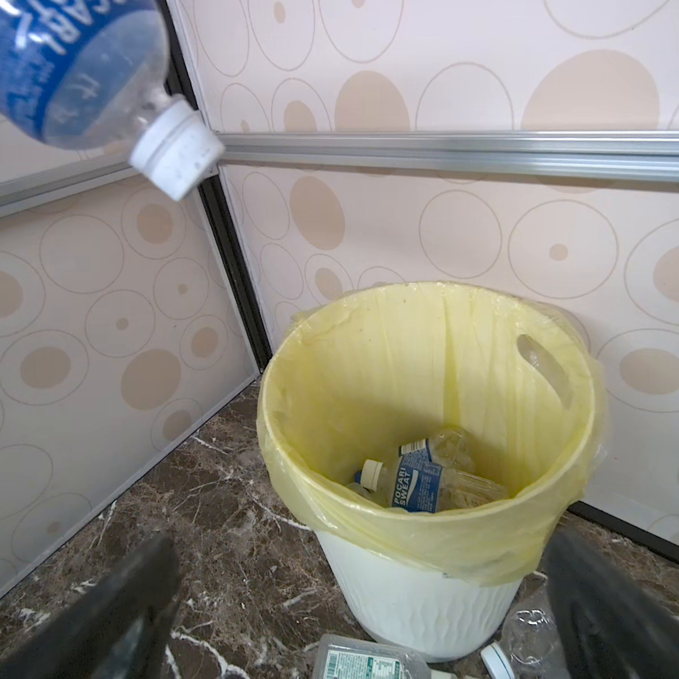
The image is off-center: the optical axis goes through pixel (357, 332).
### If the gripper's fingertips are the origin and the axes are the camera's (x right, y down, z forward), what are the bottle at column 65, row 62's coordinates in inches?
[-3.5, -5.0, 0.8]

